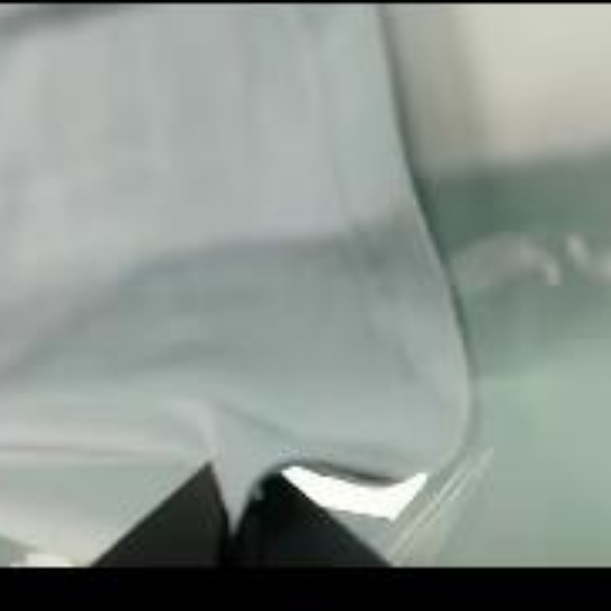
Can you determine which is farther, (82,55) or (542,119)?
(82,55)

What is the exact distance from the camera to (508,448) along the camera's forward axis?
7.46 inches

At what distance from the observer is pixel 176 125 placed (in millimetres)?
208

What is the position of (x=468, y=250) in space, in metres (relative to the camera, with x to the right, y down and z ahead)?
(0.036, -0.012, 0.176)

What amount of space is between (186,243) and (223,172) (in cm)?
2.5

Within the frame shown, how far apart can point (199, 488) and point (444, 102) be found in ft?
0.317

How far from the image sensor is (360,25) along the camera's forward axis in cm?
16.7

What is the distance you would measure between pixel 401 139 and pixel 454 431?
0.244 ft

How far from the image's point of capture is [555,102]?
152 millimetres

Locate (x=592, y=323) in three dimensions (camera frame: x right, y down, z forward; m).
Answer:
(0.059, 0.004, 0.166)

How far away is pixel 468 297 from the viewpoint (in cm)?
18.1

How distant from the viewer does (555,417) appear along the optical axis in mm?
179

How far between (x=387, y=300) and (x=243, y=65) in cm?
6.7

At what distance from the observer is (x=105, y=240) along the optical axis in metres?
0.235

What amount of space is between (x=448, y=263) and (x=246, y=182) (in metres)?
0.057

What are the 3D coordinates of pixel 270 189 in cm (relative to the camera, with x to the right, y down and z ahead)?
(-0.9, -3.0, 19.8)

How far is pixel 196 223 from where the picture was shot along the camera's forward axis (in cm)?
21.4

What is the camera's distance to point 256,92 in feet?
0.620

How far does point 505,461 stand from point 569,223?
6.3 cm
